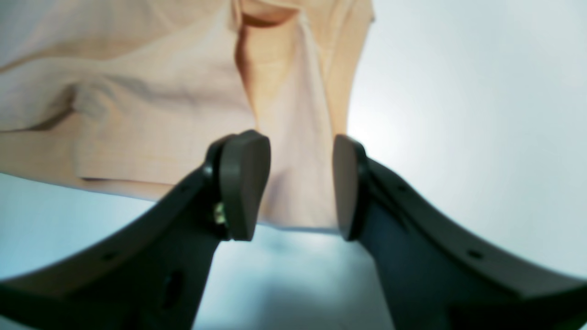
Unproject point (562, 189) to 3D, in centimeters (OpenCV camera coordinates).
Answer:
(15.7, 1.4, 14.4)

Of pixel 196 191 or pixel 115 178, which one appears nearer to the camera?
pixel 196 191

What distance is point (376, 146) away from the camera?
169 mm

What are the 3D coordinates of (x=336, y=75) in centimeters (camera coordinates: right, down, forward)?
(3.0, -6.3, 17.6)

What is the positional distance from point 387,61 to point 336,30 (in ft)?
0.137

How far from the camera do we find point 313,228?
0.172 m

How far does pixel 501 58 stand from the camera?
154 mm

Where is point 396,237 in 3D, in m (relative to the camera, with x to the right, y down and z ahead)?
(0.030, 0.021, 0.072)

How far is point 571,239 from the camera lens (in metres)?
0.142

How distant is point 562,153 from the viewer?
0.476 feet

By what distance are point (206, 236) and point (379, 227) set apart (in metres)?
0.058

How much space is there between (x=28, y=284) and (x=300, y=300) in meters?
0.156

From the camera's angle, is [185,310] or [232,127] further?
[232,127]

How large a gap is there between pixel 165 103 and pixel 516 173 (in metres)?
0.247

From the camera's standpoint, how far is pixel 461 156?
0.157m

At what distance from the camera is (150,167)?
0.661ft

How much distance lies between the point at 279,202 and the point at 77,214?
0.190 metres

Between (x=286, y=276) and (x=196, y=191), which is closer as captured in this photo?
(x=196, y=191)

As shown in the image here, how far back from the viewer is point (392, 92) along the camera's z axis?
16.8cm

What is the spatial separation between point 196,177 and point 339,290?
12.9 centimetres

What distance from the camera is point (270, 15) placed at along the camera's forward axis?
181mm
